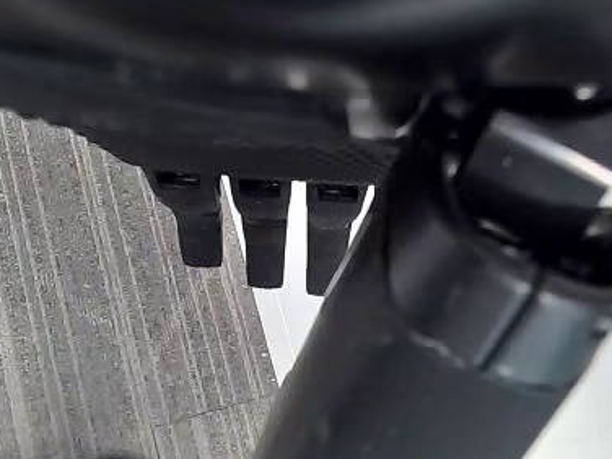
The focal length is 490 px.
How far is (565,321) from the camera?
0.163 ft

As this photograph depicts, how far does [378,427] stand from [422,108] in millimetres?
38

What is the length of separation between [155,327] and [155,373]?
0.056 meters

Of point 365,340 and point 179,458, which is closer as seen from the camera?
point 365,340

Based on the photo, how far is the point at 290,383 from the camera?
69mm

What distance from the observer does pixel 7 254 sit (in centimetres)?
59.2

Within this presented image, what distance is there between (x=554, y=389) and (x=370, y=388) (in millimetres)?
22

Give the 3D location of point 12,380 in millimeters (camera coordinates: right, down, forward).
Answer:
(-322, 167, 549)

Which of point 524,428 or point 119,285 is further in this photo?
point 119,285

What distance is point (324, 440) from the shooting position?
6.0 centimetres

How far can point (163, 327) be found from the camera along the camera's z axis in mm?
612

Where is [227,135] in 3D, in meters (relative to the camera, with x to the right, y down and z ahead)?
(-0.011, -0.013, 0.073)

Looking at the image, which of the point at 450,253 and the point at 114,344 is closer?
the point at 450,253

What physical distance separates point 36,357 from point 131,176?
24.8cm

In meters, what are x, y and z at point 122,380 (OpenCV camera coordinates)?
(-0.215, 0.178, 0.579)

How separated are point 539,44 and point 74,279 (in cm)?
63.4

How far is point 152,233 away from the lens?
0.651 metres

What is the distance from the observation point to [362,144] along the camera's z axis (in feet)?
0.235

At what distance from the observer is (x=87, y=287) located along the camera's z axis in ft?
1.983

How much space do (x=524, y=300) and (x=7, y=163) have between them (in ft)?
2.287

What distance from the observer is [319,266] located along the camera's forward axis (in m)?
0.159
